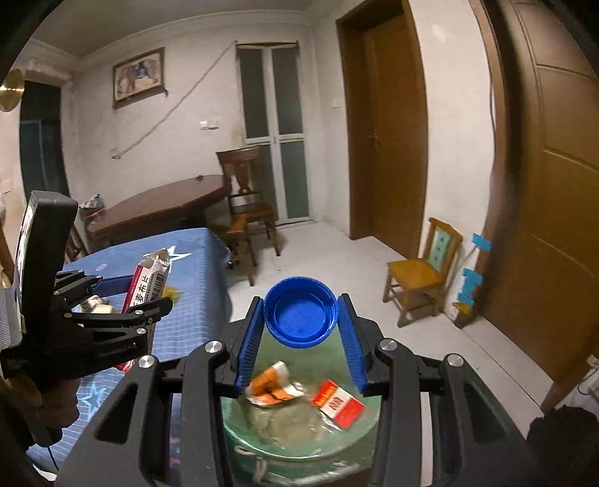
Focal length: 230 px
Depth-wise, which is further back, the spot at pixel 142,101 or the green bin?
The spot at pixel 142,101

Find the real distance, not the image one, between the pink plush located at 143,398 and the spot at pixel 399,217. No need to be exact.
I can't answer that: there isn't a pink plush in the photo.

